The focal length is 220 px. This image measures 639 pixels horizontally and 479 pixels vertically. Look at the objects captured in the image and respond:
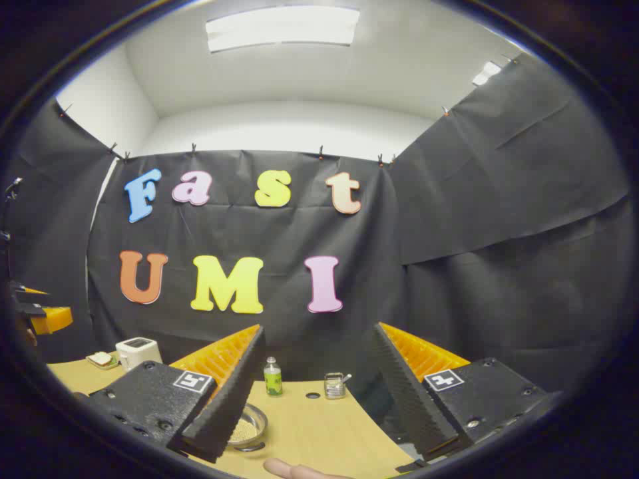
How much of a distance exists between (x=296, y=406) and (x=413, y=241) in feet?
3.27

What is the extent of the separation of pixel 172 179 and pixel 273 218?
28.23 inches

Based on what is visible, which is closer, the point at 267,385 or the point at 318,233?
the point at 267,385

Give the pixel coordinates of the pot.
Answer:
(247,426)

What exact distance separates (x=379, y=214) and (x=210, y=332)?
3.771ft

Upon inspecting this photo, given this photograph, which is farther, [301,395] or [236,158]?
[236,158]

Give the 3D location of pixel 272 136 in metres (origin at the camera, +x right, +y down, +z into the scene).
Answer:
(-0.391, -0.997, 1.586)

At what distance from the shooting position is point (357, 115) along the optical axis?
1.83 m

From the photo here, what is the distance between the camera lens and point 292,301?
3.169 ft

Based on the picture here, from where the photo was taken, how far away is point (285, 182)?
1.17 m

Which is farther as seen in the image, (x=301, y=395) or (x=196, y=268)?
(x=196, y=268)

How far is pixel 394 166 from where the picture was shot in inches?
49.66

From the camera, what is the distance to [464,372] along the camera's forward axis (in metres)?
0.06

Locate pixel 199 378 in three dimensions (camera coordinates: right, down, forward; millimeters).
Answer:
(-53, 70, 64)

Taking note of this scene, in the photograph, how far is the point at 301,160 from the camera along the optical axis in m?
1.24

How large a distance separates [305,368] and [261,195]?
3.428 ft

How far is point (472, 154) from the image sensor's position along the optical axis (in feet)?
2.20

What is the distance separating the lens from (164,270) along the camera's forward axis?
2.848 ft
